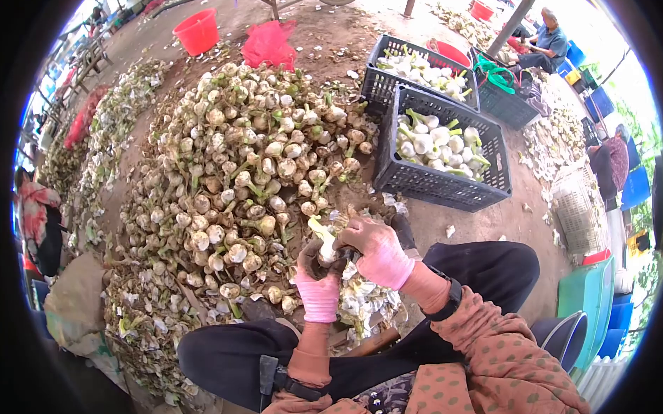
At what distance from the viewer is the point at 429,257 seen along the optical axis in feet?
1.79

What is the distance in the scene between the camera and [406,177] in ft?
1.99

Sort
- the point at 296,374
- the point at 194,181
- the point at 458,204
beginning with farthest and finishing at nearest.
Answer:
the point at 458,204 > the point at 194,181 > the point at 296,374

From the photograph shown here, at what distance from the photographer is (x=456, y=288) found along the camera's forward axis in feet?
0.90

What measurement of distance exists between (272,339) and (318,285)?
22.7 cm

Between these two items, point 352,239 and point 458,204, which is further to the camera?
point 458,204

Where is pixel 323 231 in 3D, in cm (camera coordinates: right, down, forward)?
(-1.4, 4.5, 39.5)

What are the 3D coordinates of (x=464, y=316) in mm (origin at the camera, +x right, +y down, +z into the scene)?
(192, 163, 243)

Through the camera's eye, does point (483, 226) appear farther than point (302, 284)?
Yes

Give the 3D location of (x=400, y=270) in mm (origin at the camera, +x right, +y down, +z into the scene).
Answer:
(96, 90, 286)

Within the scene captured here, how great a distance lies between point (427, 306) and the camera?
0.28m

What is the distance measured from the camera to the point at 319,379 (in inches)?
9.90

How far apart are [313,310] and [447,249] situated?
0.39 m

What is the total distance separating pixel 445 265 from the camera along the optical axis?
18.40 inches

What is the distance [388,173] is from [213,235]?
21.80 inches

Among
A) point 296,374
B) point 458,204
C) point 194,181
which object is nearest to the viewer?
point 296,374

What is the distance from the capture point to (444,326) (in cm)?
25.6

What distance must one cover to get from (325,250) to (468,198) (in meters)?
0.57

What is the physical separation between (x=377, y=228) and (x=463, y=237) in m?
0.59

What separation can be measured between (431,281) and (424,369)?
5.50 inches

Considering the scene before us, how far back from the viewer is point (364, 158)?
76.9 centimetres

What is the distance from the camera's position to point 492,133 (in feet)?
2.06

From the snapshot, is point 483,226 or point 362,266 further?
point 483,226
